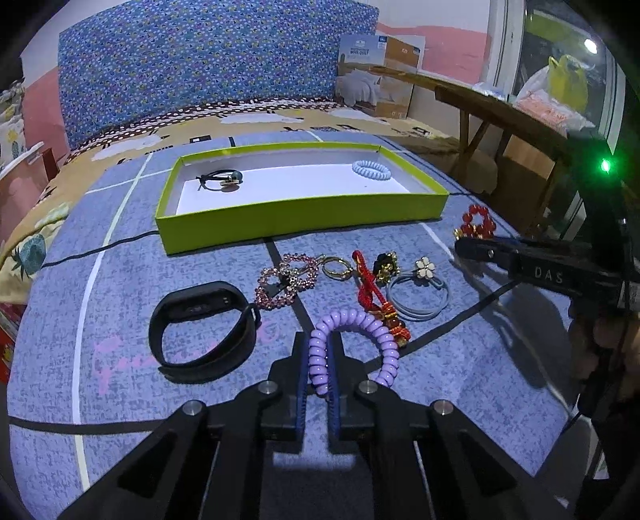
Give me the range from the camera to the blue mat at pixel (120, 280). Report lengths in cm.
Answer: 14.4
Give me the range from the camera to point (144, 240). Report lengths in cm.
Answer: 17.7
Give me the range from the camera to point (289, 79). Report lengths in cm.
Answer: 113.0
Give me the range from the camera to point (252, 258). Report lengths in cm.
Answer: 17.5
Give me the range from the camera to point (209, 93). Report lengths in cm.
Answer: 98.6
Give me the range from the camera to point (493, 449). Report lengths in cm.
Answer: 4.1
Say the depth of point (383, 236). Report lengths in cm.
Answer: 21.1
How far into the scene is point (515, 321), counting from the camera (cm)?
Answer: 15.5
